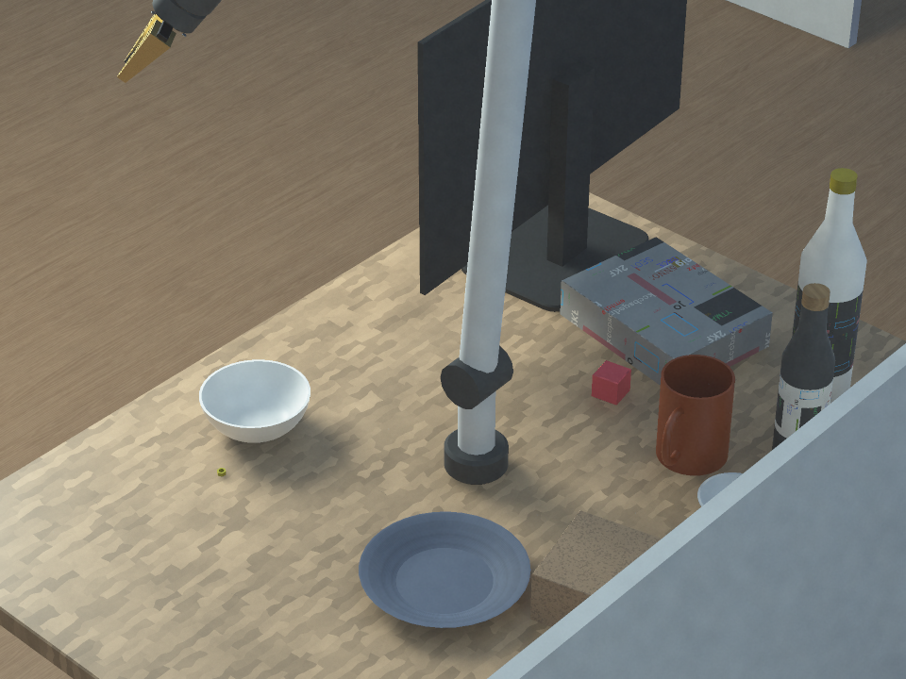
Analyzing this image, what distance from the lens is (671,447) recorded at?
102.71 inches

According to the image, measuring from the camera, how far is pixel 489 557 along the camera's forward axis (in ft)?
8.190

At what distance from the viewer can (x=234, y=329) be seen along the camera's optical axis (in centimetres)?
433.0

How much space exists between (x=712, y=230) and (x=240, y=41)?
1283 millimetres

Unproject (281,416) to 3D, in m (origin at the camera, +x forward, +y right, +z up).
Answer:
(2.700, -0.204, -0.091)

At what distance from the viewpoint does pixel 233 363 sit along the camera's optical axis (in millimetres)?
2711

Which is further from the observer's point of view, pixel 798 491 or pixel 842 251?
pixel 842 251

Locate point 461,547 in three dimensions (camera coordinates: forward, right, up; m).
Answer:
(2.512, 0.010, -0.230)

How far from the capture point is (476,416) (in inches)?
100.85

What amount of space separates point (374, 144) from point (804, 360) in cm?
243.2

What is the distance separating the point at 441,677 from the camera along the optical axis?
7.735 feet

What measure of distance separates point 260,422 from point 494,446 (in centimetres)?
29.1

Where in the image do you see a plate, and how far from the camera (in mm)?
[444, 570], 2484 mm

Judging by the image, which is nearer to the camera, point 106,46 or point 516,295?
point 516,295

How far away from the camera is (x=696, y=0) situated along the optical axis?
5.396m

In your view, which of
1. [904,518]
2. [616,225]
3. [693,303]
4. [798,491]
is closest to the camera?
[798,491]

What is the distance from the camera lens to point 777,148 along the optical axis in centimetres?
485.9

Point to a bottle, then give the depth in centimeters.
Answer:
(805, 367), 254.7 centimeters

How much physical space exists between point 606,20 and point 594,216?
0.302m
